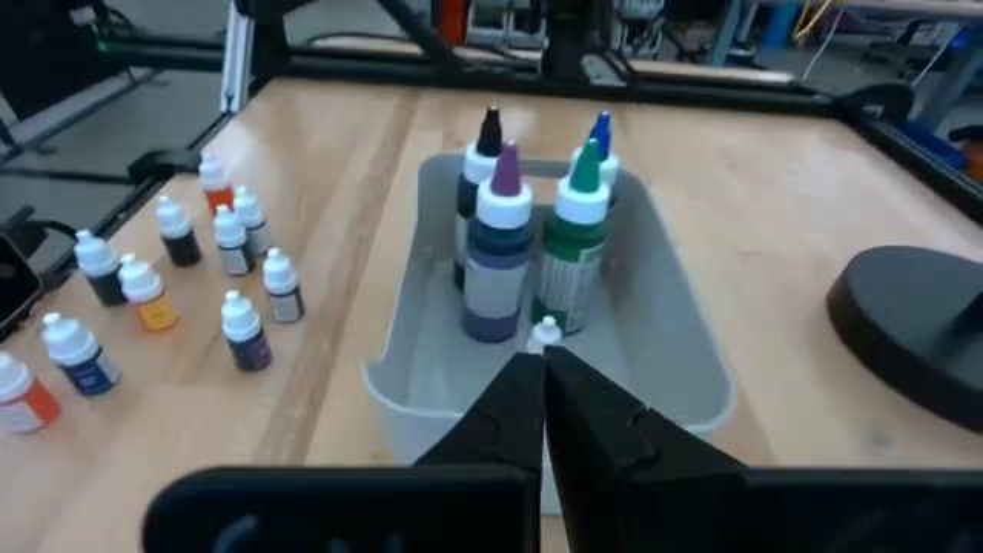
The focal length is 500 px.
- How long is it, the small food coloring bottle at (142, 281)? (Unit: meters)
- 0.047 m.
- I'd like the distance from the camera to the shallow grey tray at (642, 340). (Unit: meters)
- 0.275 m.
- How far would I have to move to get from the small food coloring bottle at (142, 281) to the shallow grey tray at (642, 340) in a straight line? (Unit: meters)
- 0.275 m.
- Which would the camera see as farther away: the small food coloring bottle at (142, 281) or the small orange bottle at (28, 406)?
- The small food coloring bottle.
